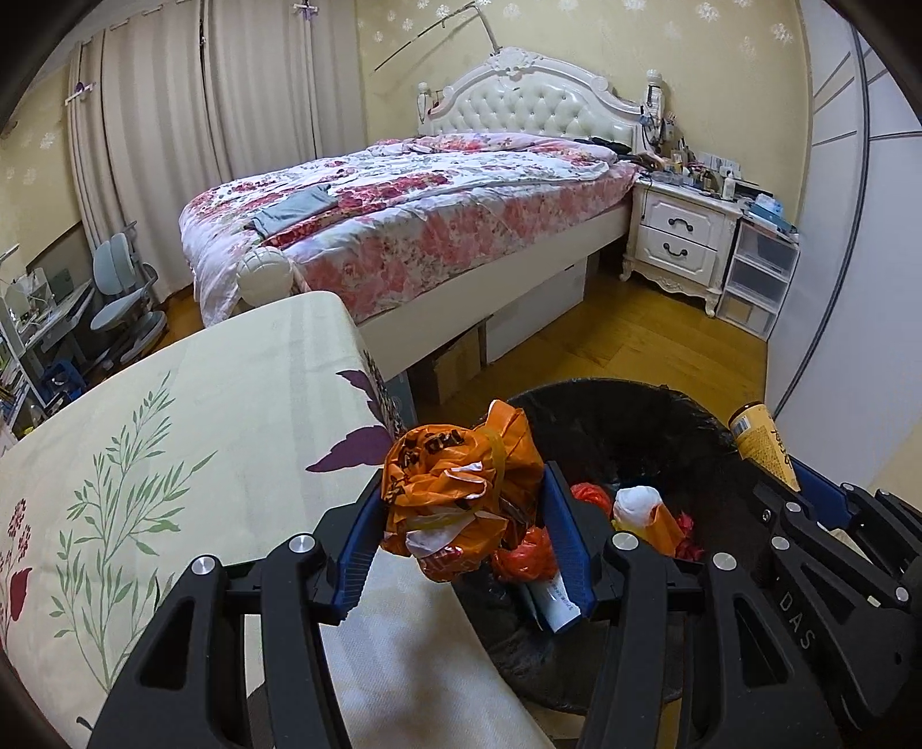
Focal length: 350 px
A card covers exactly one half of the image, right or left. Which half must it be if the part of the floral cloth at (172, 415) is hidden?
left

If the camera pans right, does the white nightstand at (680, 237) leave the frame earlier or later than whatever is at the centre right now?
later

